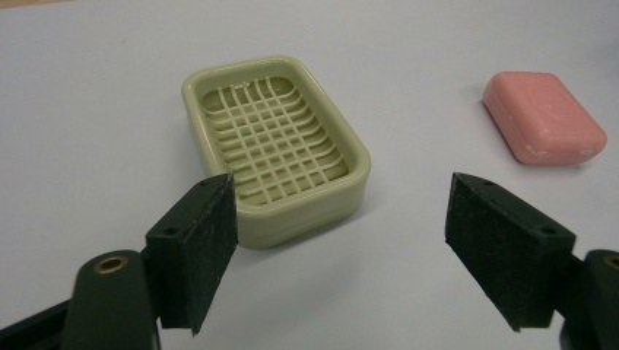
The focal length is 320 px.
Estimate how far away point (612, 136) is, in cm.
24.7
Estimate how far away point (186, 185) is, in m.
0.19
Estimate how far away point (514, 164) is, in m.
0.22
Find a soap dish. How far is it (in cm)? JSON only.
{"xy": [276, 137], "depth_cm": 20.5}
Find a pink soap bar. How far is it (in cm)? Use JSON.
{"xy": [554, 134], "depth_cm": 20.5}
